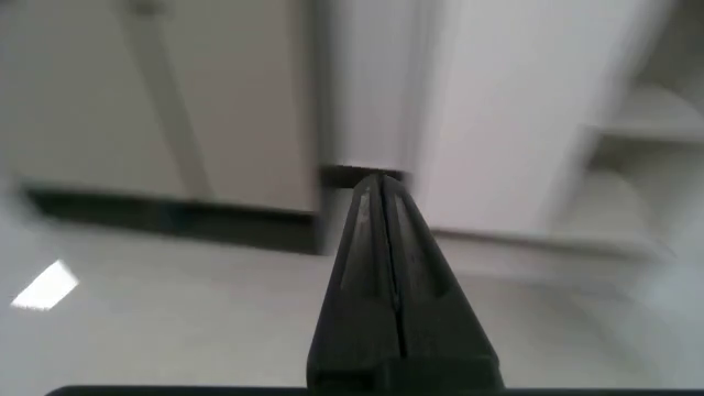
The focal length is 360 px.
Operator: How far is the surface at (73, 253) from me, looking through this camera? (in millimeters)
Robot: 683
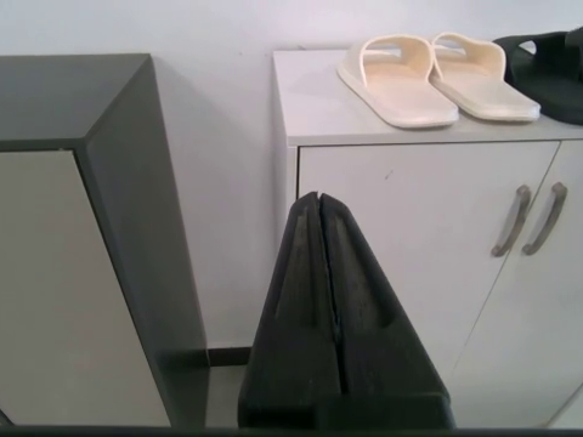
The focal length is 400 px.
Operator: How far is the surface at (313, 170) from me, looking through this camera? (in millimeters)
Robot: 298
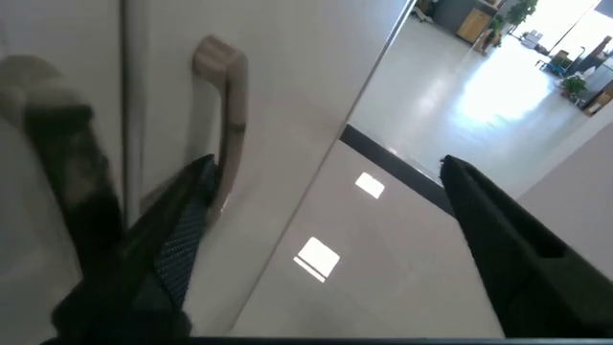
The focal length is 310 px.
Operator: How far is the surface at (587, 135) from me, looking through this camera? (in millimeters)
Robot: 1082
